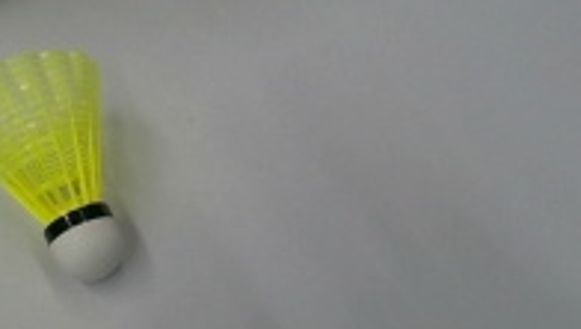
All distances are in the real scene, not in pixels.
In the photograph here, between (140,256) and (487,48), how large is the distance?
19.0cm

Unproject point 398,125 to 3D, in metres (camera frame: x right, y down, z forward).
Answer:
(0.046, -0.016, 0.291)

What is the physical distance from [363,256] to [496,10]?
15.6 centimetres

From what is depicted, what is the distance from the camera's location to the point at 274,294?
241 millimetres

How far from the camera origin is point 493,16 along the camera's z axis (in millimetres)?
332

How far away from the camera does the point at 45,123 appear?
227 millimetres

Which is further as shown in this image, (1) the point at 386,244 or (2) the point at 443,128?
(2) the point at 443,128

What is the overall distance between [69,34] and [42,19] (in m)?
0.019

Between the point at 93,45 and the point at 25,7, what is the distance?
4.8 cm

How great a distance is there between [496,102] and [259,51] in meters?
0.110

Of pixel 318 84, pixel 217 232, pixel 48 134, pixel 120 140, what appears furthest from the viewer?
pixel 318 84

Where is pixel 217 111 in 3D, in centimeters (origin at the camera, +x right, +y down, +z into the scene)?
(-3.3, -2.4, 29.1)

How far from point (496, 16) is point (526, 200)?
106 mm

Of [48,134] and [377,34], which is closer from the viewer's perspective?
[48,134]

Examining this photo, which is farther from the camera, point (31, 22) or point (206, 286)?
point (31, 22)

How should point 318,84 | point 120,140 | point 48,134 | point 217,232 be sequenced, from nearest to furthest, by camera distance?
1. point 48,134
2. point 217,232
3. point 120,140
4. point 318,84

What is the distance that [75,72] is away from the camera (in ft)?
0.775

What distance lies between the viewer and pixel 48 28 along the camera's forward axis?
317 millimetres

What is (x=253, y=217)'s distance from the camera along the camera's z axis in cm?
26.0

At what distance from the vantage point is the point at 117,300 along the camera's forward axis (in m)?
0.237

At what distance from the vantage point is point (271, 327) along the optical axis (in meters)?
0.234

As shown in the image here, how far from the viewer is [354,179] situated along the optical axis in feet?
0.897

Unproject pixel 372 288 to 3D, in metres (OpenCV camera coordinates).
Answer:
(0.030, 0.047, 0.245)
